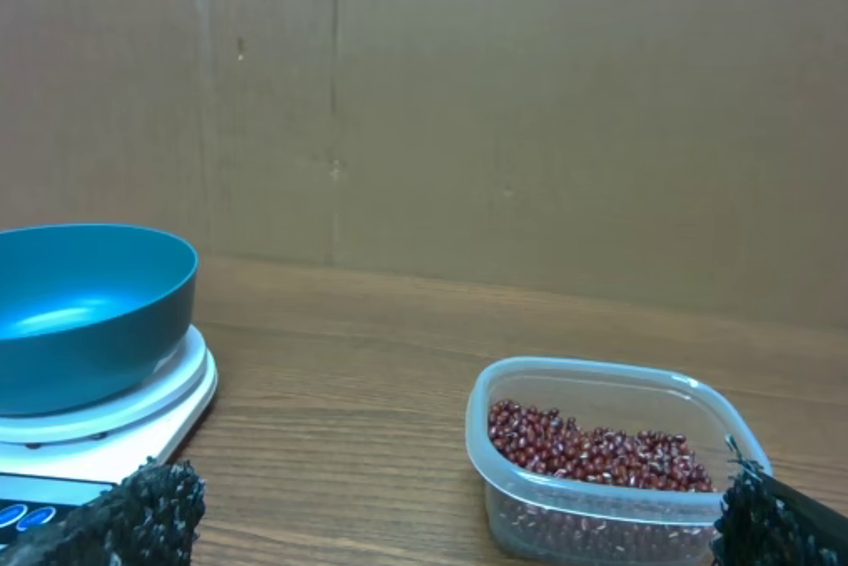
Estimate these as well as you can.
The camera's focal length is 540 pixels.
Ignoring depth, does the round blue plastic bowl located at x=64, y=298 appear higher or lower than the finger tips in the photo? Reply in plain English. In the photo, the round blue plastic bowl located at x=64, y=298 appears higher than the finger tips.
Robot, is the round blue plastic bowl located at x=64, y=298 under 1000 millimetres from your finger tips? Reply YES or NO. YES
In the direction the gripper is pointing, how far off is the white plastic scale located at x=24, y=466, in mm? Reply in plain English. Along the tool axis, the white plastic scale sits beyond the tool tip by 155 millimetres.
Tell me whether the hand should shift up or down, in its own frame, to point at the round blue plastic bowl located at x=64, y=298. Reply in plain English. In the end effector's frame, pointing straight at the round blue plastic bowl located at x=64, y=298 requires the gripper to move down.
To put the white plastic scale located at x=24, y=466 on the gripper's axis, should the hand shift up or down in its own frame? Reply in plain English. For pointing at the white plastic scale located at x=24, y=466, the required vertical shift in the end effector's frame is down.
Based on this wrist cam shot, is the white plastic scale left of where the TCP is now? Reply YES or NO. YES
